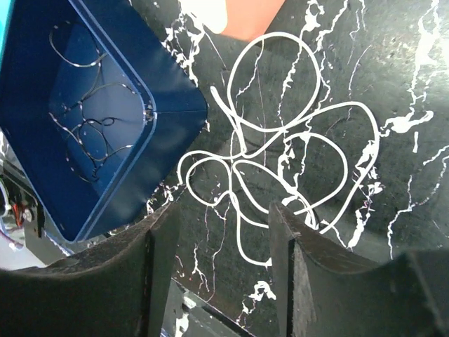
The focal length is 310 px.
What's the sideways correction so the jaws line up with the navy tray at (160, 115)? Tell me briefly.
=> My estimate is 4.2 cm to the left.
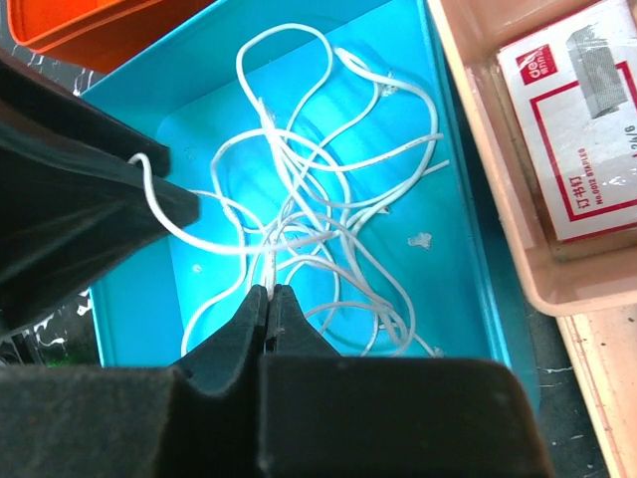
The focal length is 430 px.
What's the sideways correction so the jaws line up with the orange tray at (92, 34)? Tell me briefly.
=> My estimate is 9.3 cm to the left.
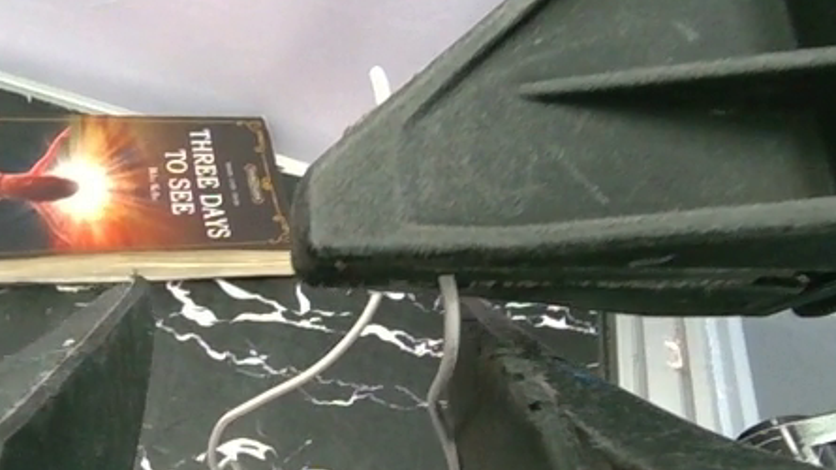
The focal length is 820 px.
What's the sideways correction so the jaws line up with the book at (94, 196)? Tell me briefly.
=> My estimate is 12.9 cm to the left.
